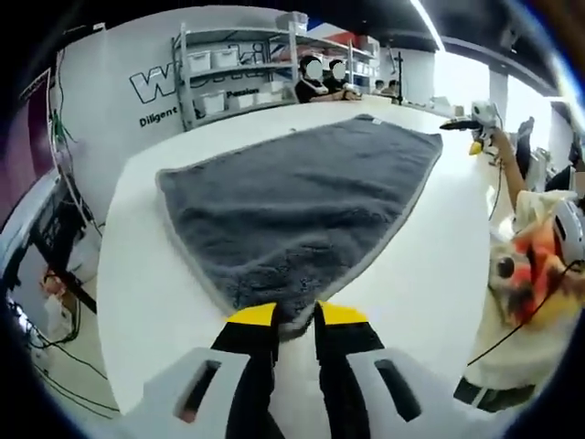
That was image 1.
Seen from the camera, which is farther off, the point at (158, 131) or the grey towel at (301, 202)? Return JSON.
{"answer": "point at (158, 131)"}
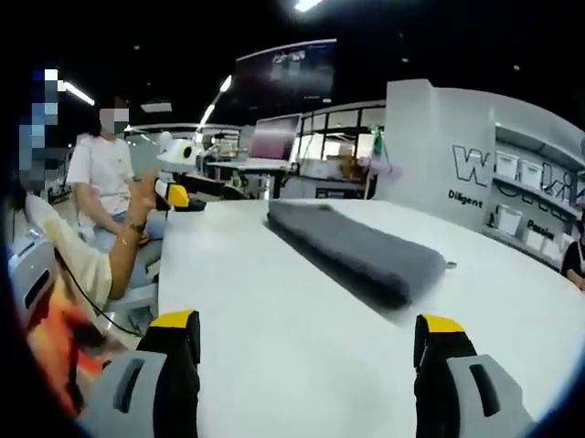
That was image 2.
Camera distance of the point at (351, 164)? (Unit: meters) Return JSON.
{"answer_m": 2.739}
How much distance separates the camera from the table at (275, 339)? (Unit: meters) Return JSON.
{"answer_m": 0.146}
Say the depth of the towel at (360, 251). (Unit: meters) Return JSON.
{"answer_m": 0.264}
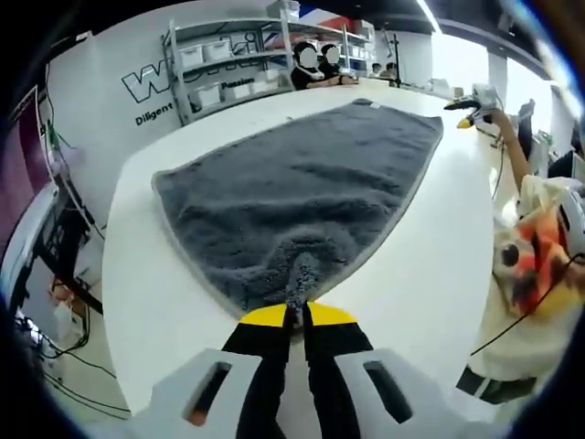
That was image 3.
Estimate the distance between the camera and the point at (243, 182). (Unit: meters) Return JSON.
{"answer_m": 0.243}
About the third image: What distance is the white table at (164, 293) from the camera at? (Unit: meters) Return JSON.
{"answer_m": 0.136}
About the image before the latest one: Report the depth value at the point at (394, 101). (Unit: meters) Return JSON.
{"answer_m": 2.219}
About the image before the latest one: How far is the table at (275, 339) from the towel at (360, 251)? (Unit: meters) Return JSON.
{"answer_m": 0.170}
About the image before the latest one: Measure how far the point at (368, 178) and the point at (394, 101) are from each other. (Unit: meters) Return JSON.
{"answer_m": 1.353}
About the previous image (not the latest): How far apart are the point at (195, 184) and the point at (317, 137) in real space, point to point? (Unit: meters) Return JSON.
{"answer_m": 4.823}
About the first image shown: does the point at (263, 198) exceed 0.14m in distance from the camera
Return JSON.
{"answer": true}
